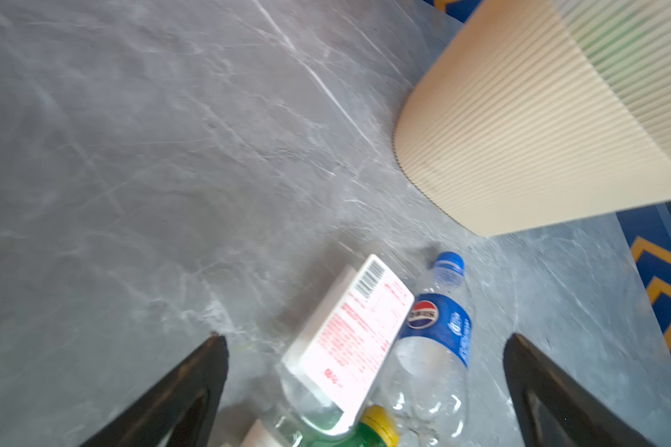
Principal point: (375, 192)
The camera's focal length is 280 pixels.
Operator: Could you work out the 3D offset from the gripper's fingertips to the blue-labelled bottle? Three numbers please, in cm, along the camera axes: x right, y down, z forward.
Robot: (4.0, 7.1, 10.4)
